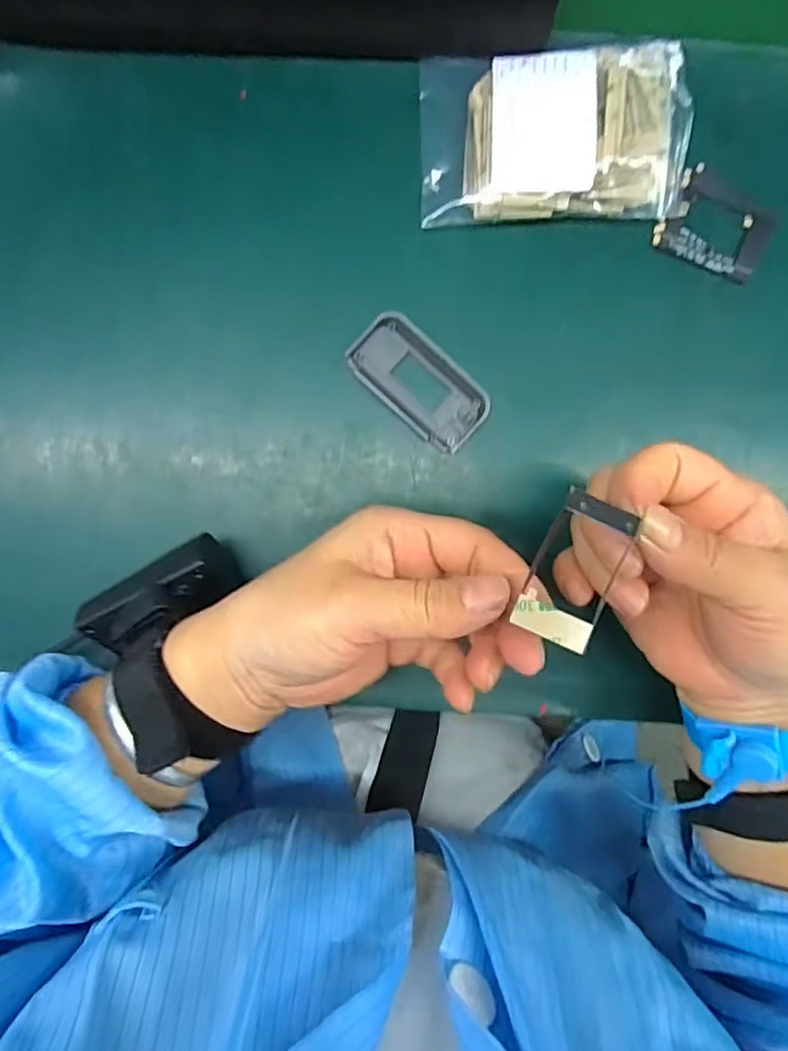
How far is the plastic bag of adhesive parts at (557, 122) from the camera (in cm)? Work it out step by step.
Opposite edges: (420, 139), (691, 129)
True size ≈ 13.6 cm
Size in the image = √((691 − 420)² + (139 − 129)²) = 271 px
Focal length ≈ 600 px
Distance = focal length × true size / size in the image = 600 × 13.6 / 271 = 30.1 cm
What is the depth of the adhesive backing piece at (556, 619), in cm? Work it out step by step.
Opposite edges: (515, 602), (589, 641)
True size ≈ 2.8 cm
Size in the image = √((589 − 515)² + (641 − 602)²) = 84 px
Distance = focal length × true size / size in the image = 600 × 2.8 / 84 = 20.0 cm
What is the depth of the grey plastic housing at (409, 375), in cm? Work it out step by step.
Opposite edges: (363, 331), (474, 433)
True size ≈ 7.9 cm
Size in the image = √((474 − 363)² + (433 − 331)²) = 151 px
Distance = focal length × true size / size in the image = 600 × 7.9 / 151 = 31.4 cm
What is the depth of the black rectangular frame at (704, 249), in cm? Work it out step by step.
Opposite edges: (656, 222), (751, 275)
True size ≈ 5.7 cm
Size in the image = √((751 − 656)² + (275 − 222)²) = 109 px
Distance = focal length × true size / size in the image = 600 × 5.7 / 109 = 31.4 cm
